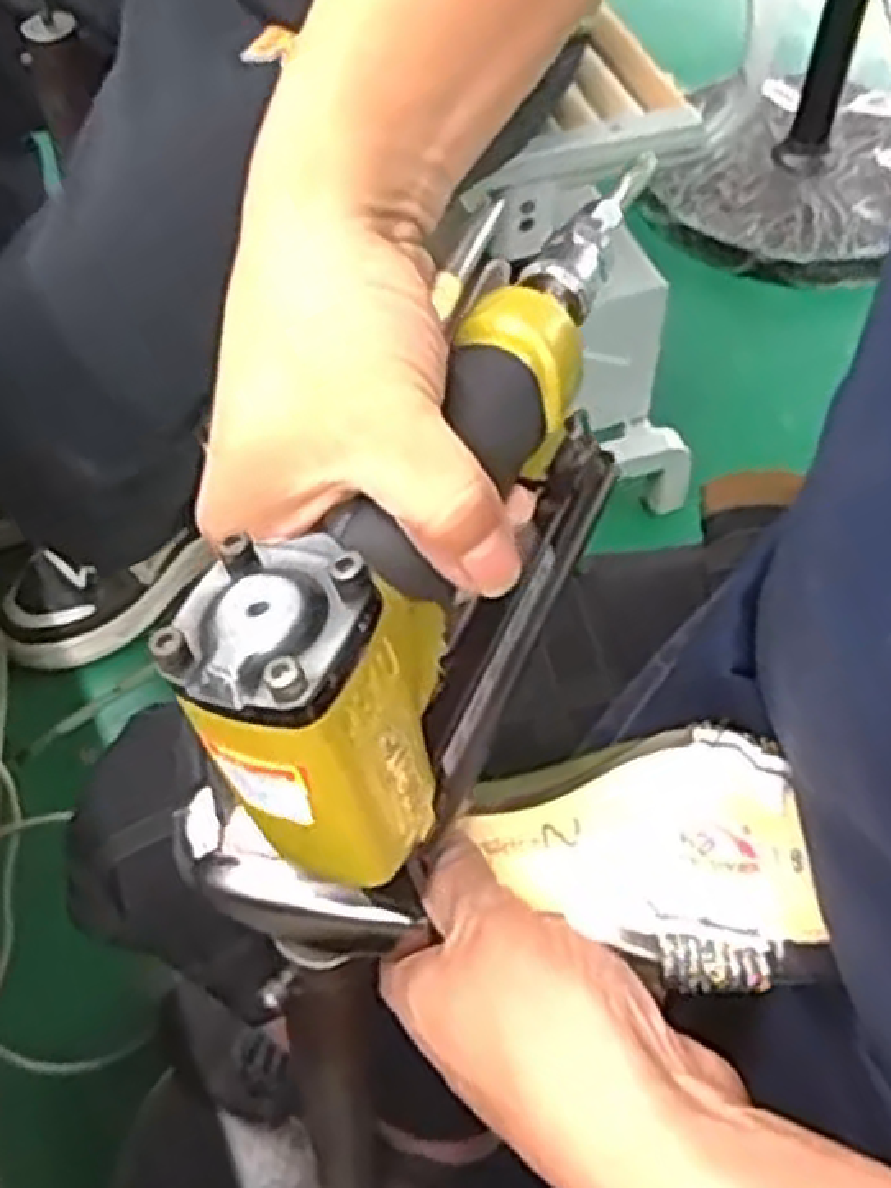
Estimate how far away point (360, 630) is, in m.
0.351
